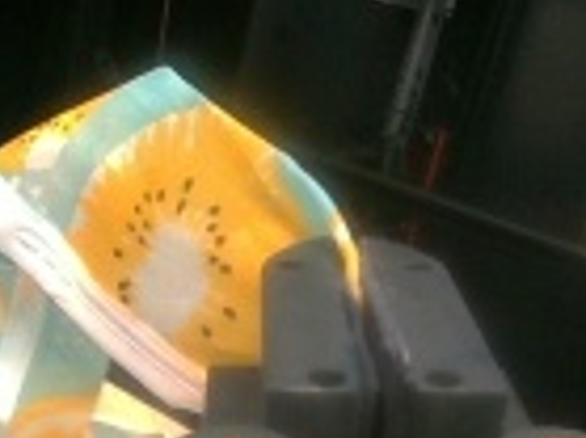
Input: Tell me the distance from the viewpoint to the point at x=474, y=385. (in inches)
Output: 3.1 inches
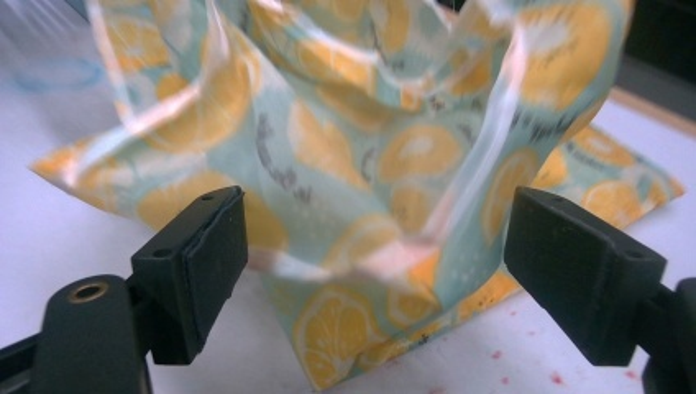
Input: Tell me the distance from the viewpoint to the point at x=514, y=302. (in inches)
Output: 7.1 inches
